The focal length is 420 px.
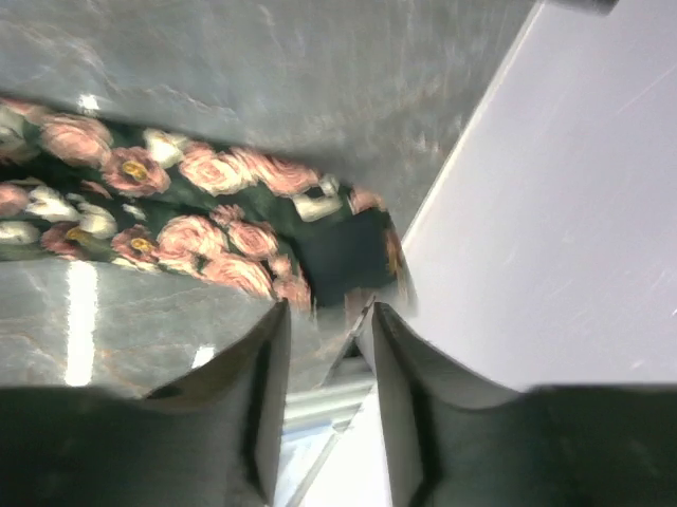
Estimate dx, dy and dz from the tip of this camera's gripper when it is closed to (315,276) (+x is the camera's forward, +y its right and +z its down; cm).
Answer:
(9.9, -1.1, -0.8)

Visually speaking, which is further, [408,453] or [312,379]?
[312,379]

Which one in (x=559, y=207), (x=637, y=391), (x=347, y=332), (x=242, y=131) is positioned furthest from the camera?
(x=347, y=332)

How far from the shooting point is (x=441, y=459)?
56mm

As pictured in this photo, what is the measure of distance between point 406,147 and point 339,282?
0.290 feet

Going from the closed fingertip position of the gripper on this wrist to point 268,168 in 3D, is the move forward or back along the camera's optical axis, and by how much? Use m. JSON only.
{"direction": "forward", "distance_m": 0.051}

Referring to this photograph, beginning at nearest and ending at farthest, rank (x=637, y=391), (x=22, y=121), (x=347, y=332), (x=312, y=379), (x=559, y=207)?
(x=637, y=391), (x=22, y=121), (x=559, y=207), (x=347, y=332), (x=312, y=379)

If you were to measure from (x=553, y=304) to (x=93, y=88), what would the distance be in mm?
253

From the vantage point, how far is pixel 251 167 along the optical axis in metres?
0.196

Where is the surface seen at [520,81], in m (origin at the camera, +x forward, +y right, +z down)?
(0.239, 0.107, -0.101)

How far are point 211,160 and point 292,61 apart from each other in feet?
0.184

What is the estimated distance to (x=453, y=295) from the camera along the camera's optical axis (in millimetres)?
301

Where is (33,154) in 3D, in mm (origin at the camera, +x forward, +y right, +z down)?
(156, -115, -38)

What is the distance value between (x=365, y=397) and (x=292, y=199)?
0.269 m

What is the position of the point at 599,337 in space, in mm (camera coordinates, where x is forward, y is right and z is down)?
(221, 142, 45)

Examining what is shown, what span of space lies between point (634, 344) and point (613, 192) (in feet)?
0.259

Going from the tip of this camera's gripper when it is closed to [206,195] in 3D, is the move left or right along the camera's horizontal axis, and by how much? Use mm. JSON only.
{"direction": "left", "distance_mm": 59}

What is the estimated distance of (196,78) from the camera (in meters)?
0.166

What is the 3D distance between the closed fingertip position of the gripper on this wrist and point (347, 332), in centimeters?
18.7

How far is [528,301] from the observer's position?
0.255m

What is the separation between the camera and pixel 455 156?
25.8 cm

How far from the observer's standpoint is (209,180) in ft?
0.626

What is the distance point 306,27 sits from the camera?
171mm

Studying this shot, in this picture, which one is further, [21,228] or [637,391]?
[21,228]

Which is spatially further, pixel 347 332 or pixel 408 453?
pixel 347 332

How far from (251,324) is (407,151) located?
0.149m

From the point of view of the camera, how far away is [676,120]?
0.634 feet
